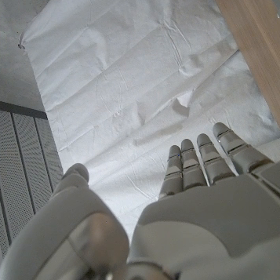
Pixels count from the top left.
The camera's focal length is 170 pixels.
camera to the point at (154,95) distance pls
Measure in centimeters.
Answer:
70.8 centimeters from the camera.
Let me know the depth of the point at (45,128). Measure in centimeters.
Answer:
I'd say 172.7 centimeters.
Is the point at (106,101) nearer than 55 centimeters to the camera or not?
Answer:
no
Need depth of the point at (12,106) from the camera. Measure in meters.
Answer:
Looks like 1.535 meters.
